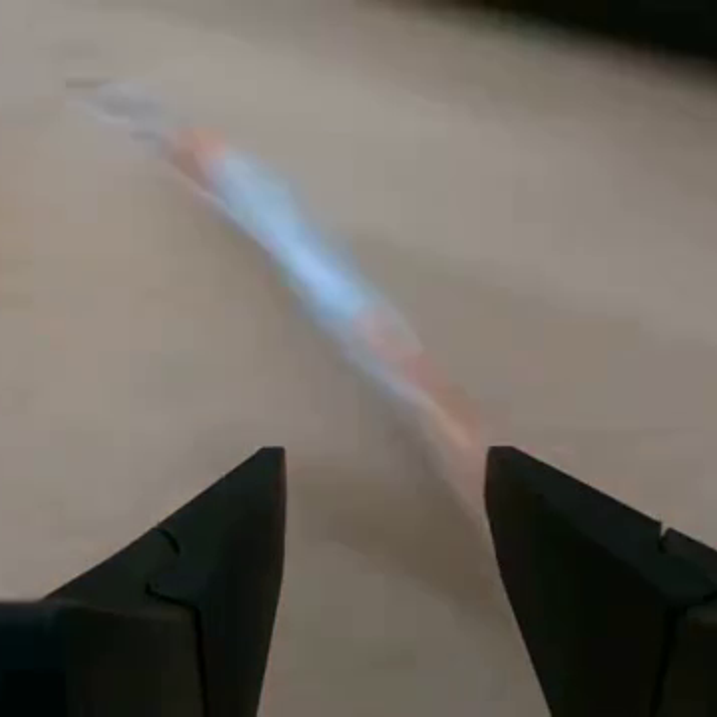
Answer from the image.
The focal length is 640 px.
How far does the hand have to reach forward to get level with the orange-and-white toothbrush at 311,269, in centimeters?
Approximately 3.5 centimeters.

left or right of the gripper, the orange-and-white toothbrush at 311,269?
Left.

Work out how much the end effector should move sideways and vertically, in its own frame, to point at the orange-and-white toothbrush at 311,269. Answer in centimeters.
Left: 1.3 centimeters, up: 2.7 centimeters.

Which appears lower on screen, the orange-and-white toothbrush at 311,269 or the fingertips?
The fingertips.

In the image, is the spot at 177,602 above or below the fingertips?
Below.

